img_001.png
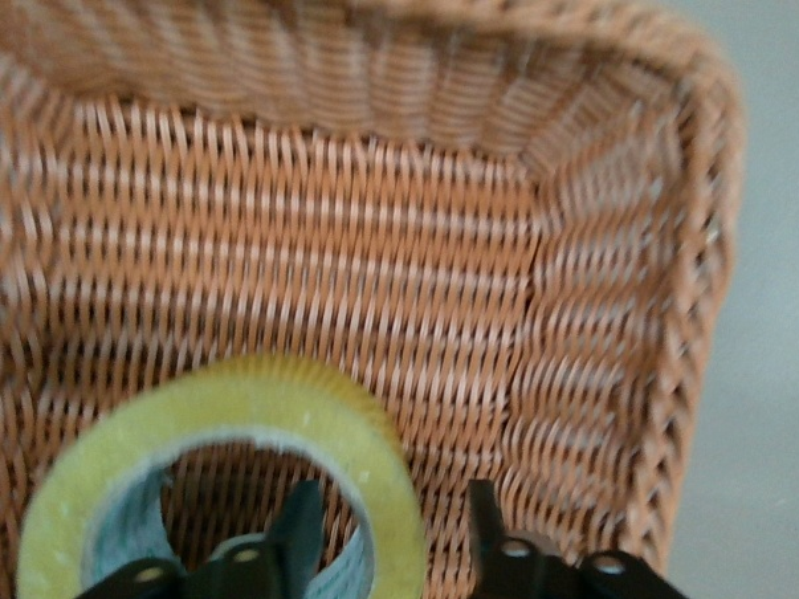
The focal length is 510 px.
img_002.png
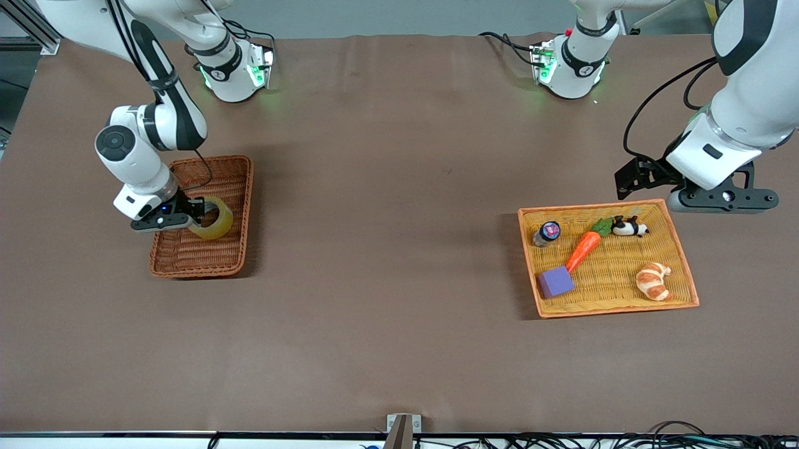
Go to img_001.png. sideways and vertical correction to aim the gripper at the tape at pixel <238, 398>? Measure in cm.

4.1cm to the left / 4.1cm up.

